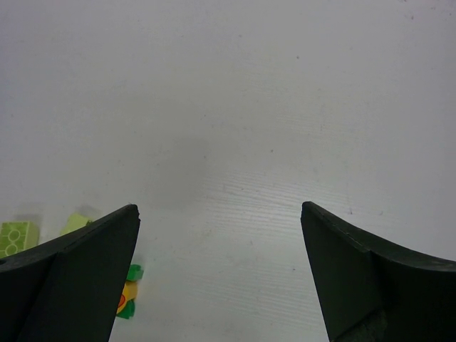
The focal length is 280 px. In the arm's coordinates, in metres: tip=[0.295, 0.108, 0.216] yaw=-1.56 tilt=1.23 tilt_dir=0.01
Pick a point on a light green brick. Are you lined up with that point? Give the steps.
Light green brick: pixel (19, 236)
Spot straight below the gripper: (226, 247)
Gap right in the picture ≈ -0.230 m
Gap up in the picture ≈ 0.011 m
Picture right, in the arm's axes = (cos(yaw), sin(yaw)) = (cos(-1.56), sin(-1.56)) = (0.011, -1.000)
Picture up, in the arm's axes = (-sin(yaw), cos(yaw)) = (1.000, 0.011)
Move = gap right · picture right + gap up · picture up = -0.230 · (0.011, -1.000) + 0.011 · (1.000, 0.011) = (0.008, 0.230) m
Target = tip + move = (0.295, 0.108) + (0.008, 0.230) = (0.303, 0.338) m
Length of the move = √(0.008² + 0.230²) = 0.230 m
Lined up (within 0.02 m)? 0.230 ≥ 0.02, so no
